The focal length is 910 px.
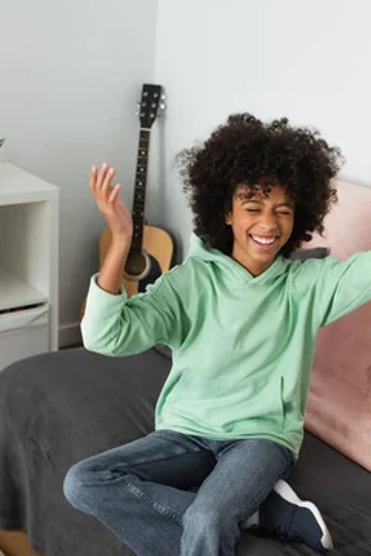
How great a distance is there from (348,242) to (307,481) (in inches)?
23.4

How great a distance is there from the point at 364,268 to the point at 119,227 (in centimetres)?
49

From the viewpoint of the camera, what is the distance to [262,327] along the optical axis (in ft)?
6.01

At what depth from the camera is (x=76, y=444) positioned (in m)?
1.95

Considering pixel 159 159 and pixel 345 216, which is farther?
pixel 159 159

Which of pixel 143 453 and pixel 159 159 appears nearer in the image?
pixel 143 453

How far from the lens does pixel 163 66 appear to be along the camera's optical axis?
313 centimetres

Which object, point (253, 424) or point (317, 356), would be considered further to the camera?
point (317, 356)

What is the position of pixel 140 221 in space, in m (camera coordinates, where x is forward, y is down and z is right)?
(3.04, -0.19, -0.15)

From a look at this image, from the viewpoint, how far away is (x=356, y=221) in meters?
2.16

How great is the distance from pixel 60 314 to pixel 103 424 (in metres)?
1.29

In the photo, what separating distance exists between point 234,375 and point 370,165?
829mm

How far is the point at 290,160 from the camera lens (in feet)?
5.98

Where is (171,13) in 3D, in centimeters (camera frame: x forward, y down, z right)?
(306, -86, -4)

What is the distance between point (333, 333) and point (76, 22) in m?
1.42

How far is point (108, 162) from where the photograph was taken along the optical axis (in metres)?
3.18

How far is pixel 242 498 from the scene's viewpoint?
5.36 feet

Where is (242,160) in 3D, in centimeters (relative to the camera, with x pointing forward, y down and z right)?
(184, -23, 11)

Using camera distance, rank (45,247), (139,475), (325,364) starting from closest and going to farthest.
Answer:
(139,475), (325,364), (45,247)

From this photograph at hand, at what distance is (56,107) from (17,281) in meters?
0.57

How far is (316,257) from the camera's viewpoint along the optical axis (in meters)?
2.08

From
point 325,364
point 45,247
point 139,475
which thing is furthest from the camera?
point 45,247

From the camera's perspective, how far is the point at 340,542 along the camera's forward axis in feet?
5.48
